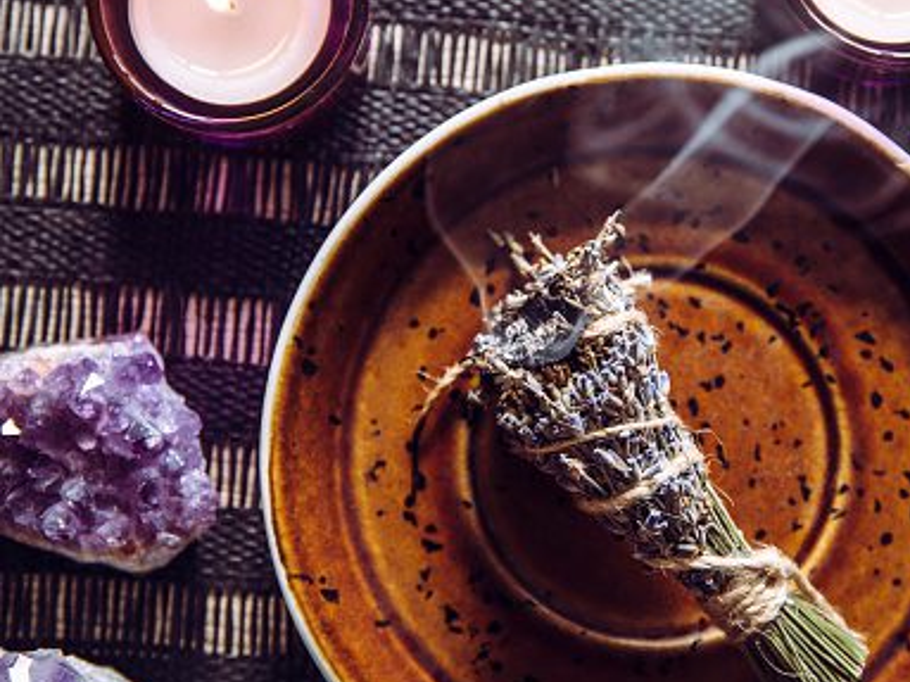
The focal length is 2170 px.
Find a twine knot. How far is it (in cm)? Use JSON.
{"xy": [747, 590], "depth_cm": 41.9}
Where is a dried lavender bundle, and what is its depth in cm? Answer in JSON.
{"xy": [652, 464], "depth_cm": 40.3}
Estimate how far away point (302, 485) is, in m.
0.430
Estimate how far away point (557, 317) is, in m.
0.394
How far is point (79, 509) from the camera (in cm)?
43.4
